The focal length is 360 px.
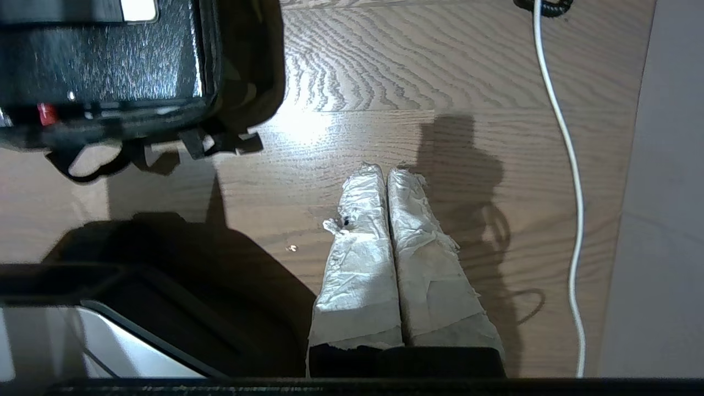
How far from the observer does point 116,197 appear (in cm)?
53.0

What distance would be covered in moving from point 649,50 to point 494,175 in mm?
246

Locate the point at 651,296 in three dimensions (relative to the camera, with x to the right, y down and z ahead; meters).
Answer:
(0.394, 0.129, 0.464)

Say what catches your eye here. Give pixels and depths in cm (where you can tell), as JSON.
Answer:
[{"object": "bag", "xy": [242, 66], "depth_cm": 39.6}, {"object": "cable", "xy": [578, 192]}]

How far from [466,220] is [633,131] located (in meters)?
0.254

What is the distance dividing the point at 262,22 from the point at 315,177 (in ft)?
0.687

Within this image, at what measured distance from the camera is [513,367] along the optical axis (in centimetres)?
58.7

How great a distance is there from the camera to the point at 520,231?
1.707ft

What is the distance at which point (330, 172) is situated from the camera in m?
0.510

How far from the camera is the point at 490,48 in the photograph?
1.520 ft

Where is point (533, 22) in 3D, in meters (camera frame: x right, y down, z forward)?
(0.231, -0.224, 0.450)

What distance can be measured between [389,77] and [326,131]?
11.1cm

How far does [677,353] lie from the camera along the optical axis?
1.402 feet

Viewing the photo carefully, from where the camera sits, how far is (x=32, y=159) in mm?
519

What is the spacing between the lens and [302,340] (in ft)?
1.910
